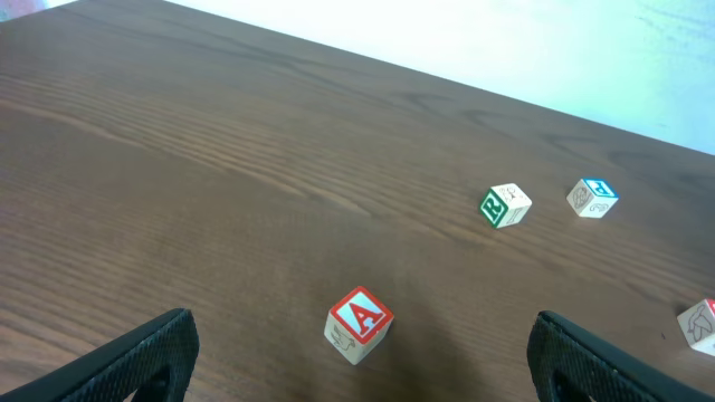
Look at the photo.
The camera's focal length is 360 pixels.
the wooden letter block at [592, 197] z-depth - 36 centimeters
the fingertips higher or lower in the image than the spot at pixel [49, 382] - higher
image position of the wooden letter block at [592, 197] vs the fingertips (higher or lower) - higher
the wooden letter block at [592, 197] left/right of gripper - right
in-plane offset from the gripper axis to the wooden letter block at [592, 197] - 23 centimeters to the right, 8 centimeters down
